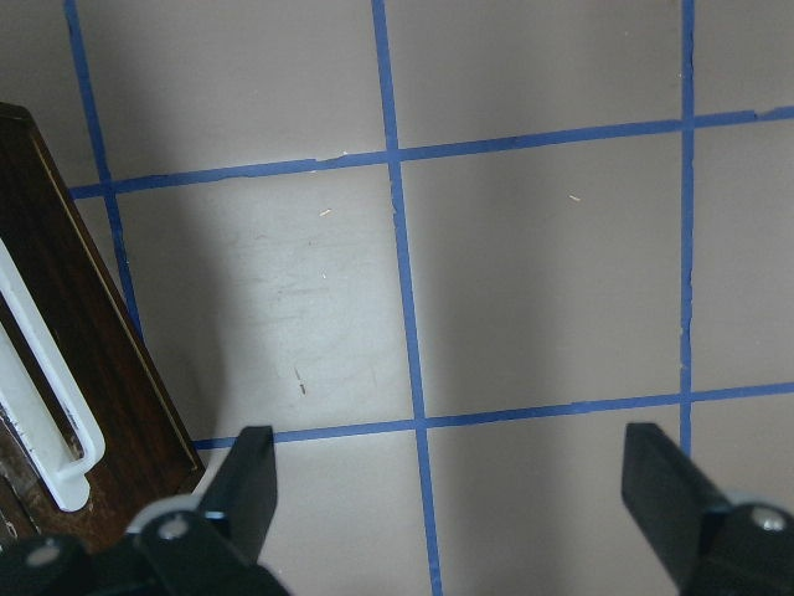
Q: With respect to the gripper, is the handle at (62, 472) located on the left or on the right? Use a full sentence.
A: To center on the handle at (62, 472), the arm must translate left.
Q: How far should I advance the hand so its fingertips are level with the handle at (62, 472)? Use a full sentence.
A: Looking down the gripper's axis, the fingertips are behind the handle at (62, 472) by 16.8 centimeters.
